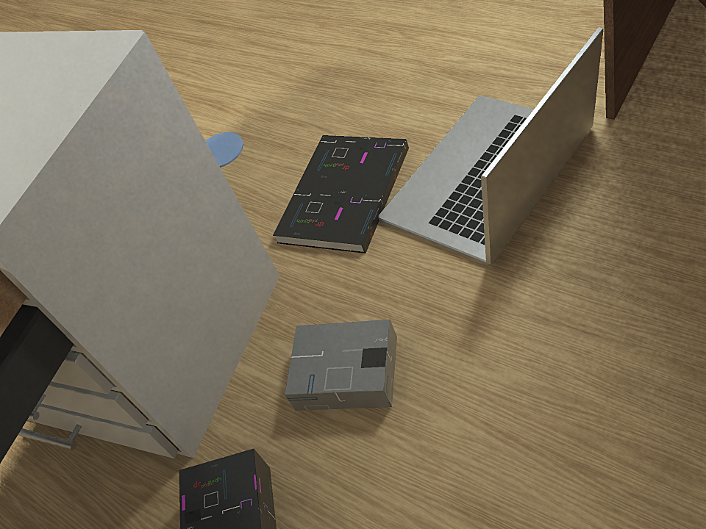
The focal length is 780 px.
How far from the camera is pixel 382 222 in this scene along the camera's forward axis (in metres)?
1.25

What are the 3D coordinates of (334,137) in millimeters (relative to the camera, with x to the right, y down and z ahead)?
(-32, -228, 1386)

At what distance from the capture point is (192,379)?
3.460ft

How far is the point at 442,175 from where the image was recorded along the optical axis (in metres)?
1.27

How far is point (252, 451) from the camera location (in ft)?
3.24

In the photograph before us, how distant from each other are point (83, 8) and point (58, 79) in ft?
4.11

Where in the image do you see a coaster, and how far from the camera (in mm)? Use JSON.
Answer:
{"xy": [225, 147], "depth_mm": 1478}

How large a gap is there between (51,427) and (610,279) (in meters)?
0.85

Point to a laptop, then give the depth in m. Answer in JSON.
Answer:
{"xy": [512, 176], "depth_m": 1.055}

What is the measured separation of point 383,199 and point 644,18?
1.678 ft

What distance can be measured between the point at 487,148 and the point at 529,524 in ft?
2.05

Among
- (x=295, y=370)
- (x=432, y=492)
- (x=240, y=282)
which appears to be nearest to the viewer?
(x=432, y=492)

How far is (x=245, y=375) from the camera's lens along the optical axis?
1.14m

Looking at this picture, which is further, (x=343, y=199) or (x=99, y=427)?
(x=343, y=199)

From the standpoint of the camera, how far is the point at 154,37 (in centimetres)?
180.9

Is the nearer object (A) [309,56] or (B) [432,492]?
(B) [432,492]

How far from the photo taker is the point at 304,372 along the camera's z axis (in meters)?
1.06

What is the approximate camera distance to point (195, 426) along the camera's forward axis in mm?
1074

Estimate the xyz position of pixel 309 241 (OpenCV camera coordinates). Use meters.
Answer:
(-0.070, -0.037, 1.255)
